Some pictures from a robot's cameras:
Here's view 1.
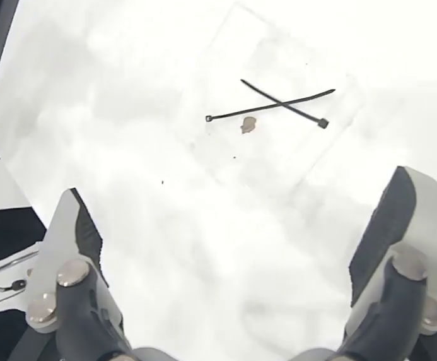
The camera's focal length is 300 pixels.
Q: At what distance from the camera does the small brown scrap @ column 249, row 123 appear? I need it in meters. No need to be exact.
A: 0.23 m
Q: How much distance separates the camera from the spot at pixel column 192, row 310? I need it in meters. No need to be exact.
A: 0.26 m
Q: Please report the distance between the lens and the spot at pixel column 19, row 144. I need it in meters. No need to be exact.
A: 0.41 m
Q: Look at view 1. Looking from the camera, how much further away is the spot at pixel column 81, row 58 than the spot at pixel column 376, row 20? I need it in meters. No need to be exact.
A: 0.16 m
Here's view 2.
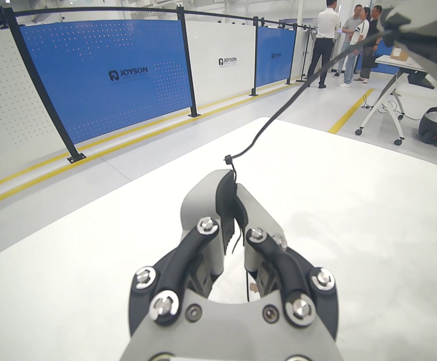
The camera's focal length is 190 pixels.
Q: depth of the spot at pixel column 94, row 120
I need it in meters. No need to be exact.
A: 1.74 m
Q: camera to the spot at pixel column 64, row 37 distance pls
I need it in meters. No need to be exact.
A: 1.35 m
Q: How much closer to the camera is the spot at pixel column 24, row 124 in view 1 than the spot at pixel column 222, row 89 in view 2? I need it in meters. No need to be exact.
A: 2.42 m
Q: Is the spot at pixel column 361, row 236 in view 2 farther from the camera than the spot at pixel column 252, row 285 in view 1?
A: yes
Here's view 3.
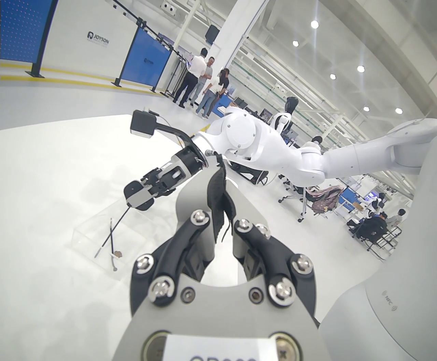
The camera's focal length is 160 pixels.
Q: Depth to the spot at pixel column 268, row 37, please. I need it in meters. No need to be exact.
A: 4.53 m
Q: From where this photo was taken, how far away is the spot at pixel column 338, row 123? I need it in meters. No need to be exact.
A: 5.01 m
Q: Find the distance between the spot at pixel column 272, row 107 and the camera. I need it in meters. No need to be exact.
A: 5.29 m
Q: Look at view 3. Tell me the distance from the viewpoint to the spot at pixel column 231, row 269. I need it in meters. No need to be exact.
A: 0.38 m
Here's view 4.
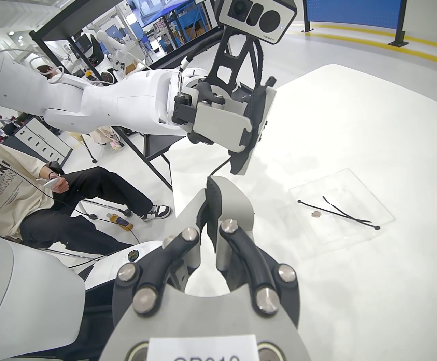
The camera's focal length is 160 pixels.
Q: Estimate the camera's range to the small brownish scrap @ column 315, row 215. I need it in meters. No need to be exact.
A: 0.25 m
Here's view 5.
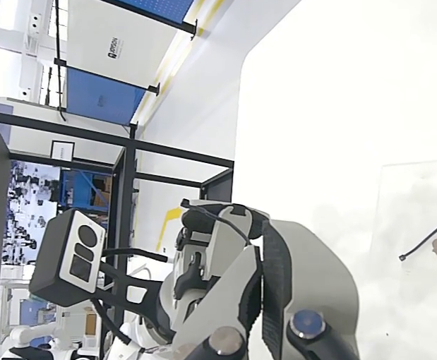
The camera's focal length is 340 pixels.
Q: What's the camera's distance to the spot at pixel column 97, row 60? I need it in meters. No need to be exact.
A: 4.11 m
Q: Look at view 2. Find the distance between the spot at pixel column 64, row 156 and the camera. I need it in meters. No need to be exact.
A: 1.73 m
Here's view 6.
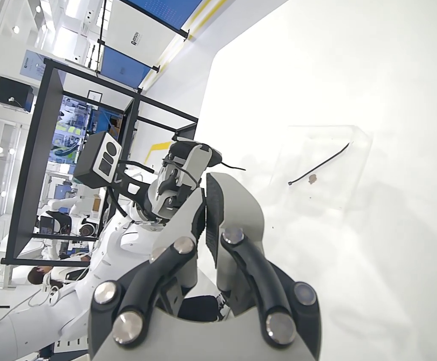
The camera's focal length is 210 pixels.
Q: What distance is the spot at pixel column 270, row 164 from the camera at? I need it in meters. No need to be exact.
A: 0.37 m
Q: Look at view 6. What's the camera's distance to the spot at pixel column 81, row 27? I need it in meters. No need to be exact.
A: 3.95 m
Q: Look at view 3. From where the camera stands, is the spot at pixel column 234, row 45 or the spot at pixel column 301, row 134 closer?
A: the spot at pixel column 234, row 45
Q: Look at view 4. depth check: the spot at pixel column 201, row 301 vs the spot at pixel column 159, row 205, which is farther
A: the spot at pixel column 159, row 205
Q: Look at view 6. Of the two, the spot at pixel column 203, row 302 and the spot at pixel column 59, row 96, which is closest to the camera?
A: the spot at pixel column 59, row 96
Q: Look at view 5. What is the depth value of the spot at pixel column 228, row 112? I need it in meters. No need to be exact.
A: 2.37 m
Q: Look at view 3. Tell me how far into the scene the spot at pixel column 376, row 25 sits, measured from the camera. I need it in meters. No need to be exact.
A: 3.16 m
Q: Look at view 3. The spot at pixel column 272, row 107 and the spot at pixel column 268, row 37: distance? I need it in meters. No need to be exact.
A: 1.94 m
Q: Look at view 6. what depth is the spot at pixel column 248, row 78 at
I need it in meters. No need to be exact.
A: 0.48 m
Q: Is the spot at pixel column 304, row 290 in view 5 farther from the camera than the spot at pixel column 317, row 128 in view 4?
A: no
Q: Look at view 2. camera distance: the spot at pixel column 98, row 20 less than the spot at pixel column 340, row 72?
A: yes
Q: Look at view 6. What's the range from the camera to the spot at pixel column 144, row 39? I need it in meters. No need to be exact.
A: 3.25 m
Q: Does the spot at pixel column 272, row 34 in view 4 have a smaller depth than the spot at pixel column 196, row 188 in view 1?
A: yes
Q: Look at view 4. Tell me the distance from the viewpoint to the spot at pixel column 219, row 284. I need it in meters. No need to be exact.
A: 0.25 m
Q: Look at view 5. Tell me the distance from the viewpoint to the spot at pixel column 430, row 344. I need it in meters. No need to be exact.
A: 0.24 m
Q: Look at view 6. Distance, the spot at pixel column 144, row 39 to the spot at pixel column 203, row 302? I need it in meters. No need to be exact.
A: 3.85 m
